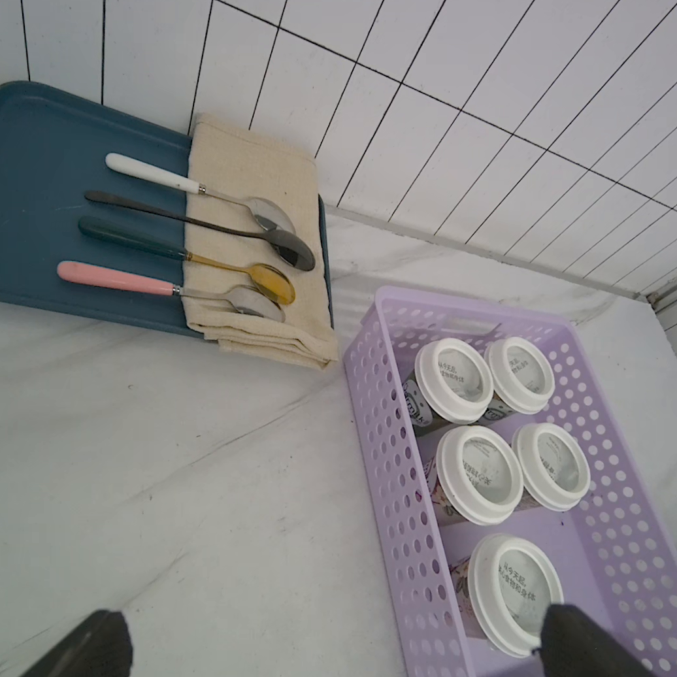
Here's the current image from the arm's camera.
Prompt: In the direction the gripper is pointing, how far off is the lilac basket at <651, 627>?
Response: 18.6 centimeters

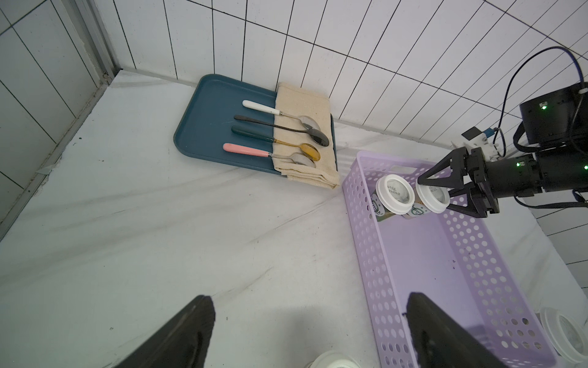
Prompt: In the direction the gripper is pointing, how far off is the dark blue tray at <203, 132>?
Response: 32.9 centimeters

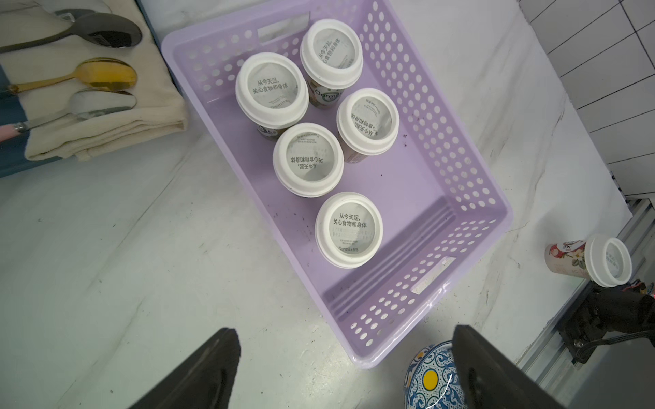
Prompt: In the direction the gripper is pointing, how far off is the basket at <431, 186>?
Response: 26.5 centimeters

